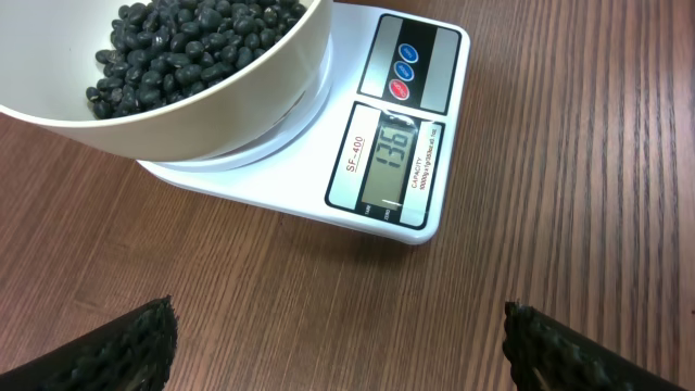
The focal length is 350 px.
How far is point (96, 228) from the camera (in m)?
0.223
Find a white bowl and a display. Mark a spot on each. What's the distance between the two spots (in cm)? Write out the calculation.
White bowl: at (54, 32), depth ≈ 19.0 cm
Display: at (389, 166), depth ≈ 19.9 cm
Gap across the image ≈ 19.7 cm
Depth gap = 19.9 - 19.0 = 0.9 cm
Distance = sqrt(gap across the image^2 + depth gap^2) = sqrt(19.7^2 + 0.9^2) = 19.7 cm
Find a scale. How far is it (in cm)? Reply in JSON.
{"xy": [345, 167], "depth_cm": 19.8}
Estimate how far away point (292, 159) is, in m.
0.200
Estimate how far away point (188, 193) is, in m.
0.226
